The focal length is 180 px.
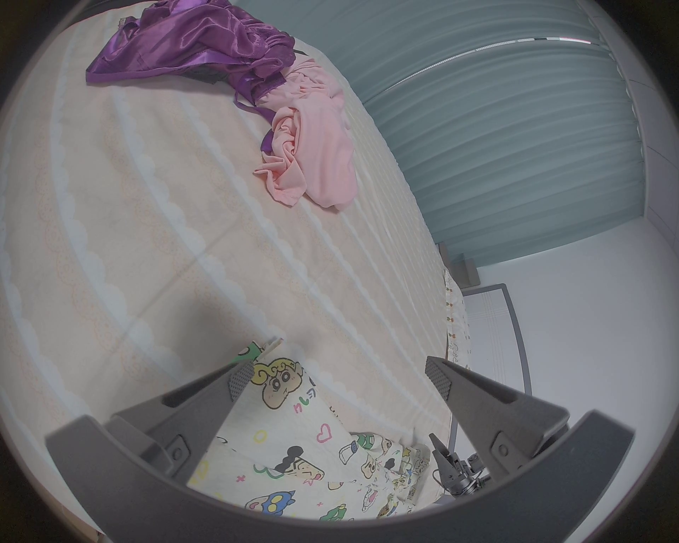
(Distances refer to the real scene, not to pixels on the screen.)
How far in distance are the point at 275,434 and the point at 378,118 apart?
4.994 feet

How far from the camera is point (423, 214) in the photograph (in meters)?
1.391

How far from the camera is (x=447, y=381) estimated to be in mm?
68

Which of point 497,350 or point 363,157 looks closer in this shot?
point 363,157

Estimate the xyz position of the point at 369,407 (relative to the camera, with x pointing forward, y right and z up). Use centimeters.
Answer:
(24.8, 5.0, -21.7)

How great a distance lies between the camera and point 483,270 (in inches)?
56.41

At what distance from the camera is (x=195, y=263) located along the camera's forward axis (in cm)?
12.7

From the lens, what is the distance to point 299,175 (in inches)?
8.04

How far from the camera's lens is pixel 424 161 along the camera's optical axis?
111.5cm

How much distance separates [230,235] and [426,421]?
67.0 centimetres

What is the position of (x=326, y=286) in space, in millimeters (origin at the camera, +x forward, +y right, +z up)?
(243, -15, -19)

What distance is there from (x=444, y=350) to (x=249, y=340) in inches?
33.45

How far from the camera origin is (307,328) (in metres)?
0.201

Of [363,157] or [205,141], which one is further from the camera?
[363,157]

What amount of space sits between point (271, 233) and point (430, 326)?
2.058 ft

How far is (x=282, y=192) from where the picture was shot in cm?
20.8

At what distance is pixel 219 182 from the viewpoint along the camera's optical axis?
0.505 ft

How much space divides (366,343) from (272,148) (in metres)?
0.304

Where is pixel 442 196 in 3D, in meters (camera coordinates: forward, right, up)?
(1.238, 0.808, 0.579)

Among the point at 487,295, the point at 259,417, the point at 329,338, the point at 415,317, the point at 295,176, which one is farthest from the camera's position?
the point at 487,295

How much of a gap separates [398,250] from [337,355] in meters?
0.375

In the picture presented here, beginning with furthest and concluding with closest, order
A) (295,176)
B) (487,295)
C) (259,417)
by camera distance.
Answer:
(487,295)
(295,176)
(259,417)

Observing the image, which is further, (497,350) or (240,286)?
(497,350)
